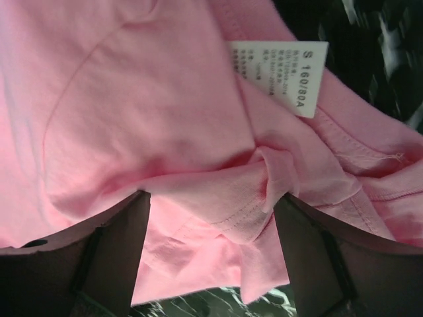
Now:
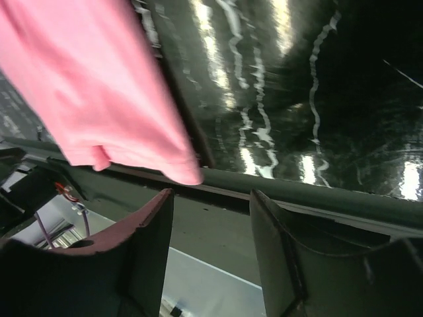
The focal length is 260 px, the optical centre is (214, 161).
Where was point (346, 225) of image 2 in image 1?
out of view
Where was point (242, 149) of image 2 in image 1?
out of view
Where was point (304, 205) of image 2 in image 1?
out of view
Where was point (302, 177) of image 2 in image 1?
out of view
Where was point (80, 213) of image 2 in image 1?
out of view
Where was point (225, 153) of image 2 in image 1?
out of view
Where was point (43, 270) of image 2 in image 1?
on the gripper
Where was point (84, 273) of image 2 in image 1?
on the gripper
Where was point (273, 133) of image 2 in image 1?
out of view
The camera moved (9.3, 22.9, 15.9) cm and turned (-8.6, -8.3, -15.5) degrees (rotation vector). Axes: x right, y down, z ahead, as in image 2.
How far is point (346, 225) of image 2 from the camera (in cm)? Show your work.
Match in image 1: out of view, so can't triangulate
Depth: about 16.3 cm
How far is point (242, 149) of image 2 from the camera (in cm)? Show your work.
Match in image 1: out of view, so can't triangulate
Depth: about 16.4 cm
